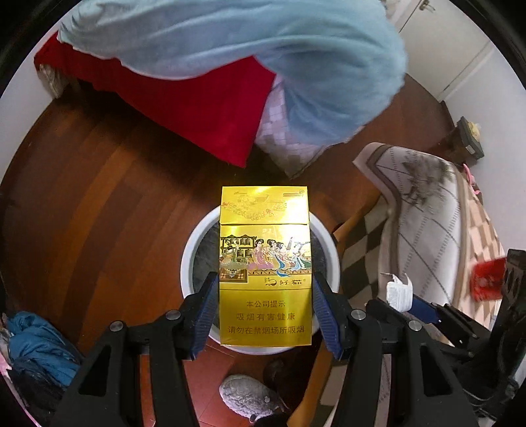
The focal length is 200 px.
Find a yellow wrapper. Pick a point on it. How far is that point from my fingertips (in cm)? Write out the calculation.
Where the fingertips would meet: at (264, 275), depth ~ 13.1 cm
Yellow wrapper: at (265, 272), depth ~ 11.3 cm
Ahead = object depth - fingertip depth = 11.3 - 13.1 = -1.8 cm
Right of the fingertips ~ 0.1 cm
Down from the fingertips ~ -0.7 cm
Straight-line distance = sqrt(ahead**2 + right**2 + down**2) = sqrt((-1.8)**2 + 0.1**2 + (-0.7)**2) = 1.9 cm
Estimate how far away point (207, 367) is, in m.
0.46
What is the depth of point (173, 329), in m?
0.07
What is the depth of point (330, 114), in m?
0.22
